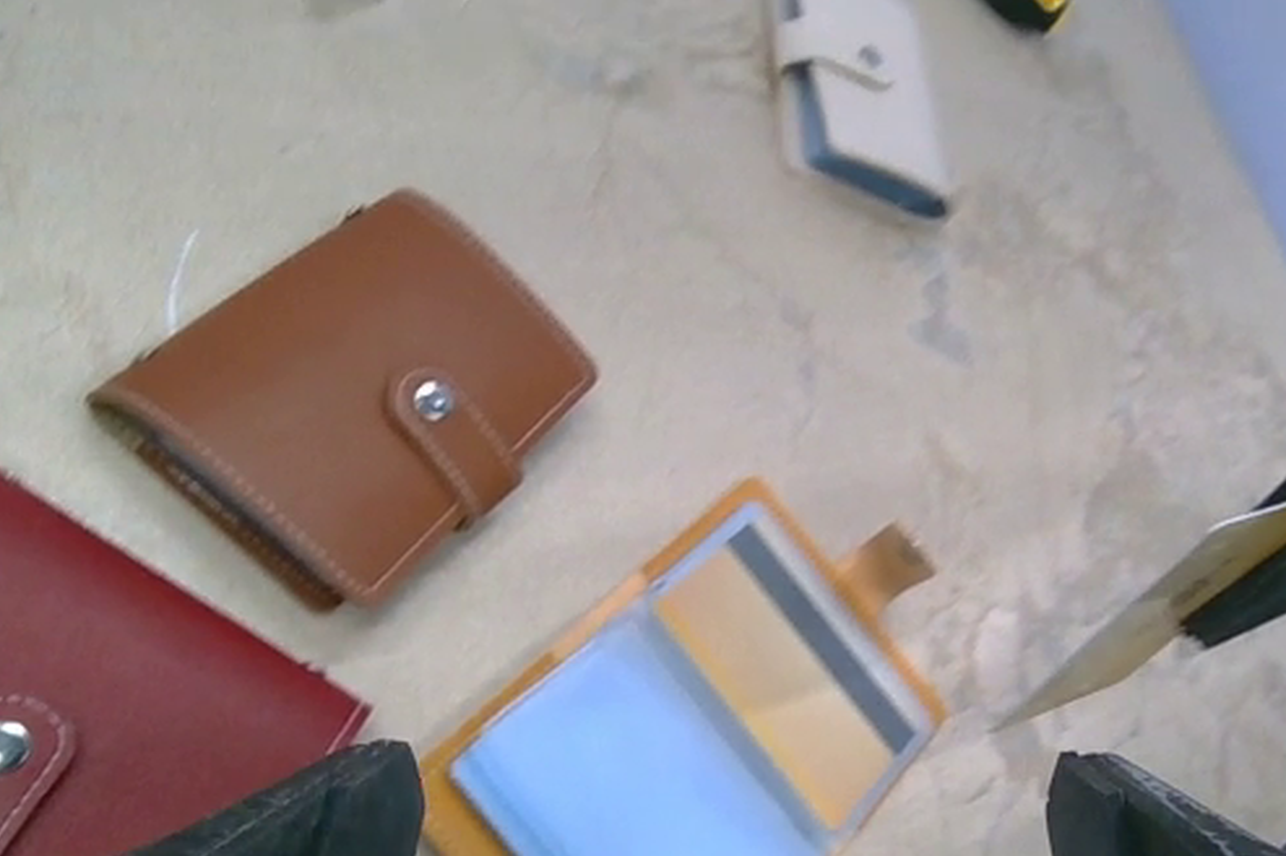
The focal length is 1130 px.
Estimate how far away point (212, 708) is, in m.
0.233
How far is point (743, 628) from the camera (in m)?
0.336
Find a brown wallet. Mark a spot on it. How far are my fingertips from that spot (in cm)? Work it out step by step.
Where the fingertips would meet: at (732, 771), depth ≈ 14.8 cm
Brown wallet: at (339, 409), depth ≈ 27.2 cm
Forward = object depth − fingertip depth = 27.2 − 14.8 = 12.4 cm
Right of the fingertips ≈ -10.2 cm
Down from the fingertips ≈ -6.7 cm
Total distance = √(forward² + right² + down²) = √(12.4² + (-10.2)² + (-6.7)²) = 17.4 cm
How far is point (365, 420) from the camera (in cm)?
27.5
